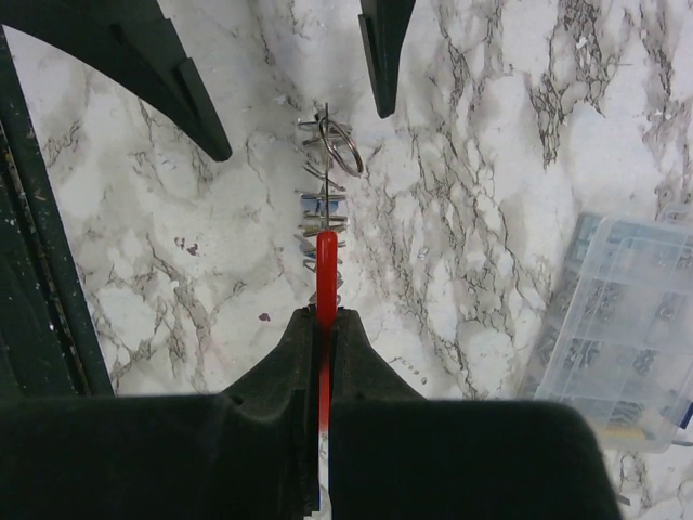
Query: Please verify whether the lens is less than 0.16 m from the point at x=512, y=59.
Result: no
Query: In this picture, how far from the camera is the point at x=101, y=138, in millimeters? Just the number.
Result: 303
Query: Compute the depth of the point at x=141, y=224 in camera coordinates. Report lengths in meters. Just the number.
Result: 0.324
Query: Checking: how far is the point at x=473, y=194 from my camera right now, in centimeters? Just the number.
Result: 33.7
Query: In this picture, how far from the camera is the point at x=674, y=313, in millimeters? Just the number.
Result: 347
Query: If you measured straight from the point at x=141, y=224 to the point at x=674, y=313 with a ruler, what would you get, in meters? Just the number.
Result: 0.435
